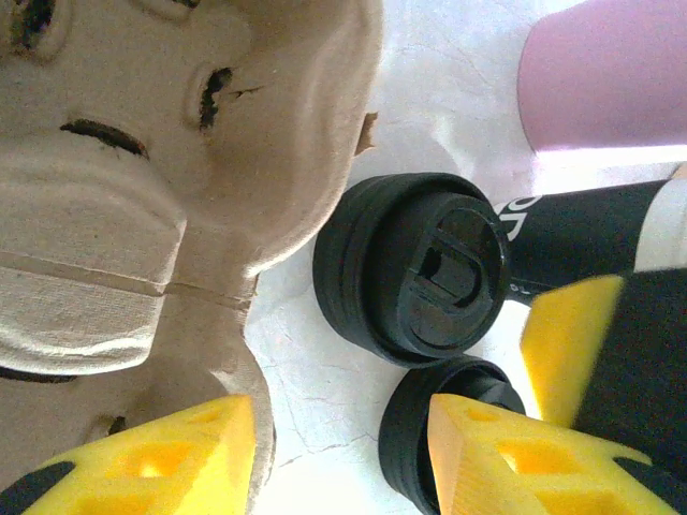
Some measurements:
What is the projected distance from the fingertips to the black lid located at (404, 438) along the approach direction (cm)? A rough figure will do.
About 9 centimeters along the axis.
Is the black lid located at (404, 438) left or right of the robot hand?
The answer is right.
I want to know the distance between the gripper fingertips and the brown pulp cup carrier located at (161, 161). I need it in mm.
The brown pulp cup carrier located at (161, 161) is 89 millimeters away.
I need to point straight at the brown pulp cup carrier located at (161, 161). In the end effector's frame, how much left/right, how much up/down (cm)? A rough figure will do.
The alignment correction needed for the brown pulp cup carrier located at (161, 161) in gripper coordinates is 5 centimeters to the left and 4 centimeters up.
